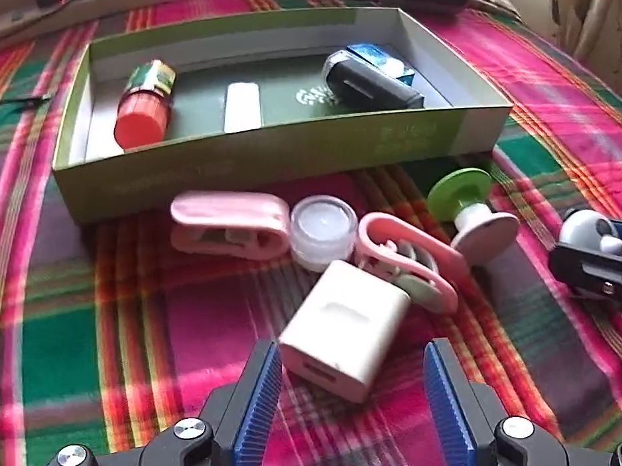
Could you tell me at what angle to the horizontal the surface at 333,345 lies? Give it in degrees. 4°
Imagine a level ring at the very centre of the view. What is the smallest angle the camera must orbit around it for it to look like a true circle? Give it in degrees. 41°
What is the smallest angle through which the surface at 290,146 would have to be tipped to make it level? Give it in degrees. 88°
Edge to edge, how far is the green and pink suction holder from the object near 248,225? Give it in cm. 6.4 centimeters
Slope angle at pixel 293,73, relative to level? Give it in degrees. 1°
